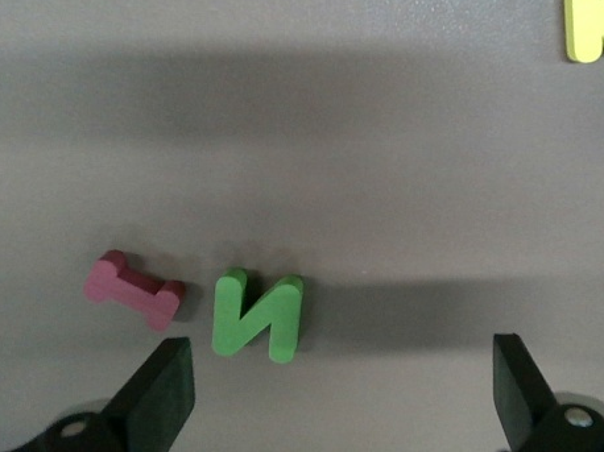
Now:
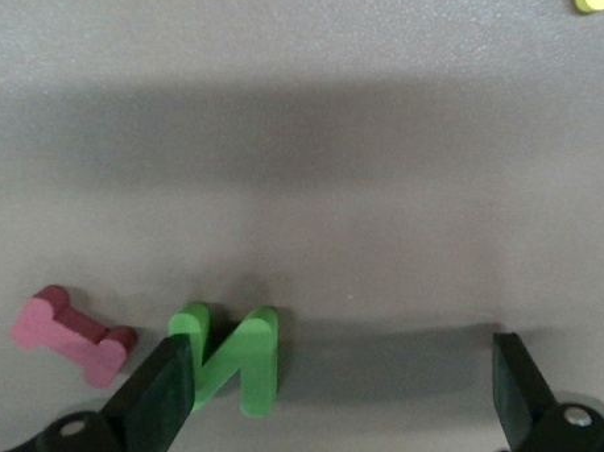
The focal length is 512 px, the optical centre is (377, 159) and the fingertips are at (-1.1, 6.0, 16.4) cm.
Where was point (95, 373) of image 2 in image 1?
[154, 318]
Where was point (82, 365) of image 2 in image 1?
[143, 312]
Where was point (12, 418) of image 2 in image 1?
[91, 352]
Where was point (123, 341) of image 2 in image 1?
[175, 292]
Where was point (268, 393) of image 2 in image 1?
[292, 344]
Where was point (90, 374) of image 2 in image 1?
[150, 319]
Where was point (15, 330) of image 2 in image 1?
[85, 286]
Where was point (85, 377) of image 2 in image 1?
[146, 322]
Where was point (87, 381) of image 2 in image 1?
[148, 325]
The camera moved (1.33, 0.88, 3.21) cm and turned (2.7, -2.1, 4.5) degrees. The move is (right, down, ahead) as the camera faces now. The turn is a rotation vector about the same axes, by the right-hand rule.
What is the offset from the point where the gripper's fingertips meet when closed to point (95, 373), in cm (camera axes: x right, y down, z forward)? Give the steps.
Same point in image 1: (154, 318)
Lens distortion: small
Corrected for the turn = (154, 318) rotated by (-2.7, 2.1, -4.5) degrees = (187, 359)
Shift in x = 187 - 95 = 92 px
Pixels from centre = 187 - 377 = -190 px
Depth = (focal length * move right - pixels from centre * move ahead) / shift = (512 * 1.33 - (-190) * 3.21) / 92 = (680.96 - (-609.9)) / 92 = 1290.86 / 92 = 14.0 cm
Right of the camera = (x - centre x) * depth / focal length = (95 - 377) * 14.0 / 512 = -7.7 cm
Down from the camera = (y - centre y) * depth / focal length = (373 - 159) * 14.0 / 512 = 5.9 cm
From the fingertips = (right, down, depth) - fingertips = (-7.7, 5.9, 14.0) - (-1.1, 6.0, 16.4) = (-6.6, -0.1, -2.4) cm
Between the fingers? no
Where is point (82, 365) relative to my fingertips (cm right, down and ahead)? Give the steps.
Same point in image 1: (143, 312)
Lens distortion: small
Corrected for the turn = (143, 312) rotated by (-2.7, 2.1, -4.5) degrees = (175, 353)
Shift in x = 175 - 82 = 93 px
Pixels from centre = 175 - 377 = -202 px
Depth = (focal length * move right - pixels from centre * move ahead) / shift = (512 * 1.33 - (-202) * 3.21) / 93 = (680.96 - (-648.42)) / 93 = 1329.38 / 93 = 14.3 cm
Right of the camera ~ -8.3 cm
Down from the camera ~ 5.9 cm
From the fingertips = (right, down, depth) - fingertips = (-8.3, 5.9, 14.3) - (-1.1, 6.0, 16.4) = (-7.2, -0.1, -2.1) cm
Between the fingers? no
